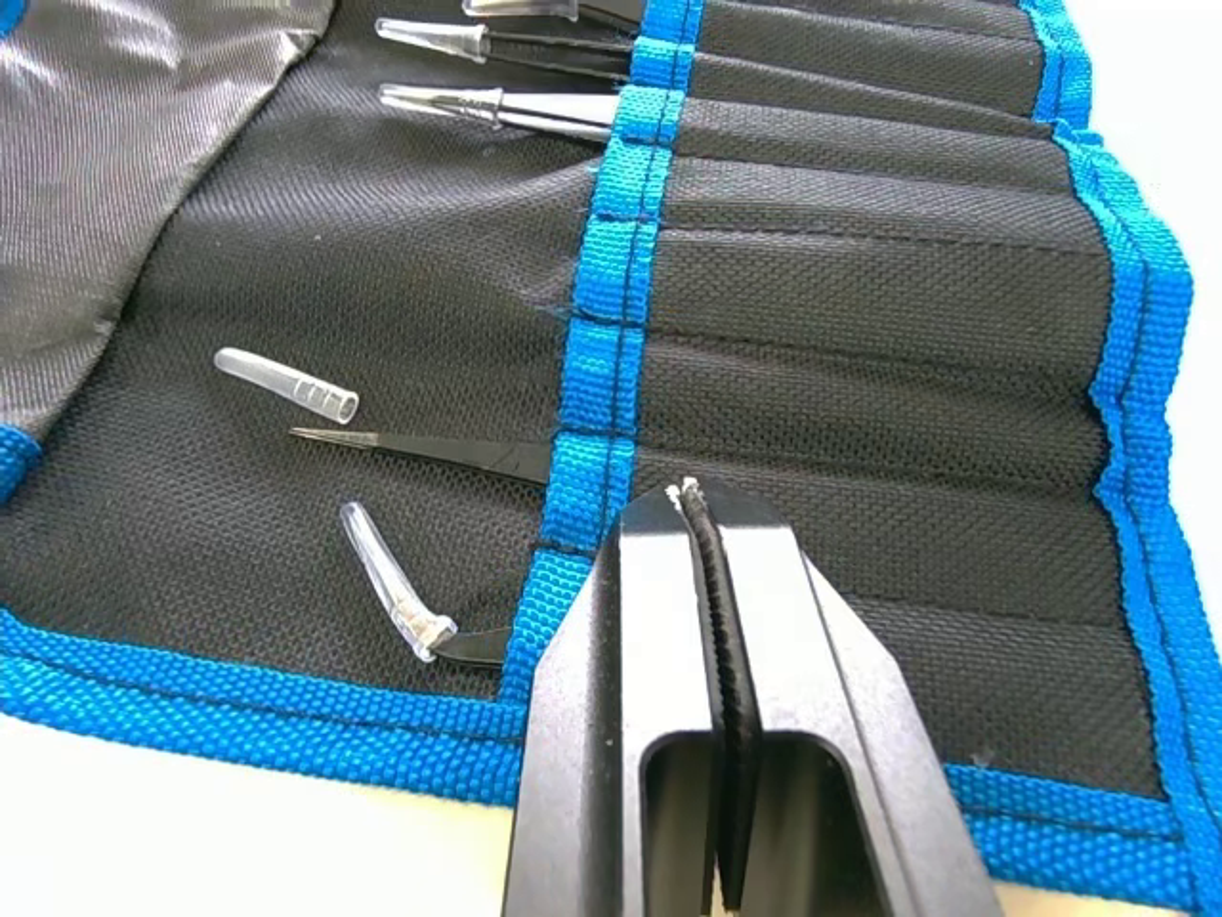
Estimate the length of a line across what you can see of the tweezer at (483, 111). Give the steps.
Physical span ~ 4.3 cm
Endpoints: (395, 107), (614, 118)
Apparent span = sqrt((614 - 395)**2 + (118 - 107)**2) = 219 px
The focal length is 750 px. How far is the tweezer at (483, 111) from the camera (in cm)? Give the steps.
Depth = focal length * physical span / apparent span = 750 * 4.3 / 219 = 14.7 cm
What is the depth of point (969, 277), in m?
0.11
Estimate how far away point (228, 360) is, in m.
0.12
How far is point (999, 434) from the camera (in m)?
0.11
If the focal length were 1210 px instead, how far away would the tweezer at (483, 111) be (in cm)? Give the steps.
Depth = focal length * physical span / apparent span = 1210 * 4.3 / 219 = 23.8 cm
